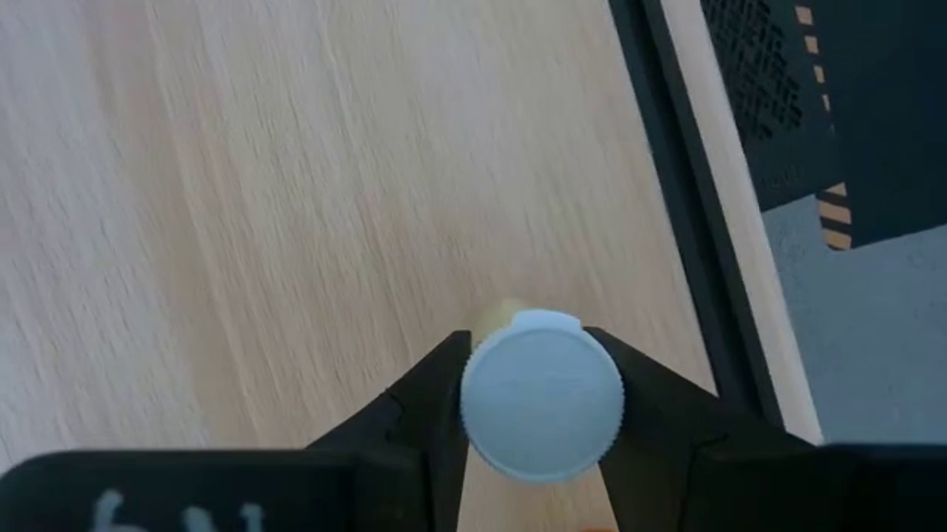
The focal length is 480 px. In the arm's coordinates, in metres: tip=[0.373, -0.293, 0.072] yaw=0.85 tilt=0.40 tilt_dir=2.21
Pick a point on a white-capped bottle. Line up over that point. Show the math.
White-capped bottle: pixel (543, 398)
Going straight down, the gripper lands at: (525, 350)
Error right in the picture ≈ -0.003 m
Error up in the picture ≈ -0.003 m
Picture right, in the arm's axes = (cos(yaw), sin(yaw)) = (cos(0.85), sin(0.85)) = (0.660, 0.751)
Picture up, in the arm's axes = (-sin(yaw), cos(yaw)) = (-0.751, 0.660)
Move = error right · picture right + error up · picture up = -0.003 · (0.660, 0.751) + (-0.003) · (-0.751, 0.660) = (0.000, -0.004) m
Goal = tip + move = (0.373, -0.293) + (0.000, -0.004) = (0.373, -0.297) m
Distance to move = √(0.000² + (-0.004)²) = 0.004 m
Already lined up (within 0.02 m)? 0.004 < 0.02, so yes
